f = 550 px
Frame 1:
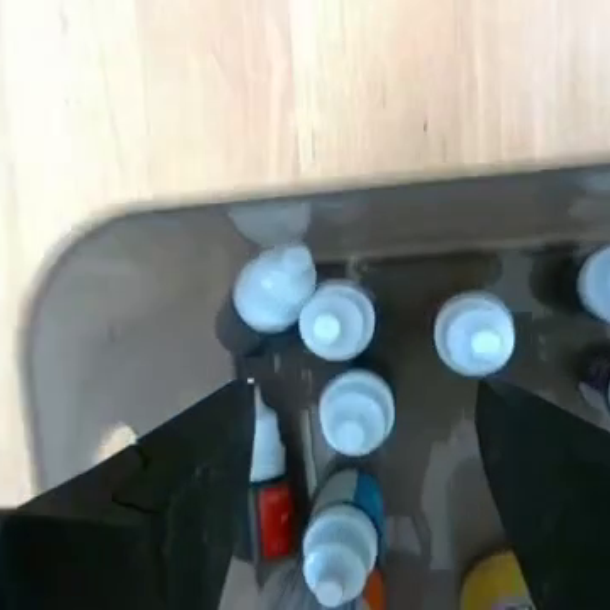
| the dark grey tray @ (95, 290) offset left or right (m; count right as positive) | -0.08 |
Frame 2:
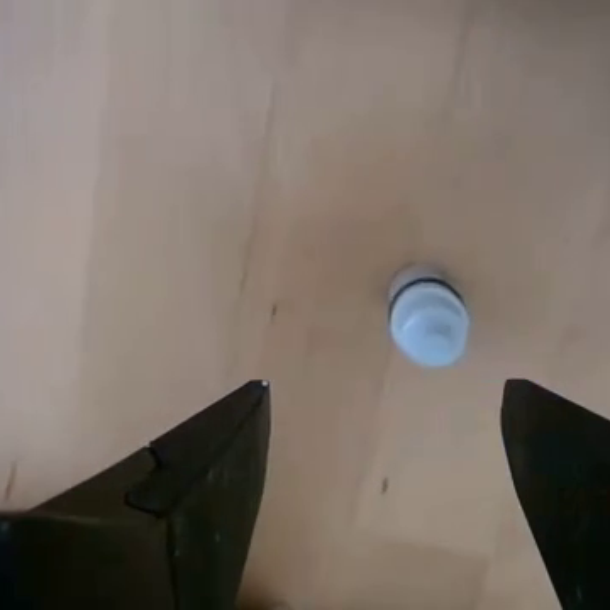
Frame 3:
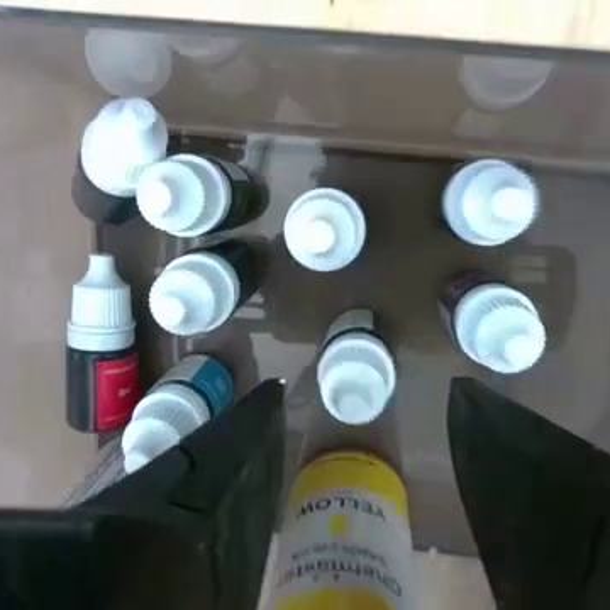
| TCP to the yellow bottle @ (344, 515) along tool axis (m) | 0.01 |
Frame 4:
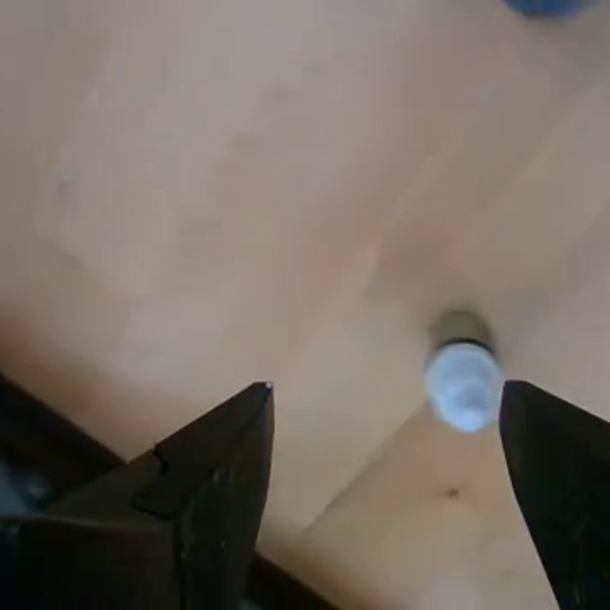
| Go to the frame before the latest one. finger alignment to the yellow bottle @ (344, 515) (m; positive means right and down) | (+0.00, +0.04) |
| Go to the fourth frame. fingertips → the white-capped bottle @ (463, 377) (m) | 0.04 |
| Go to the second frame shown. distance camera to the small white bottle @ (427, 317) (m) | 0.12 |
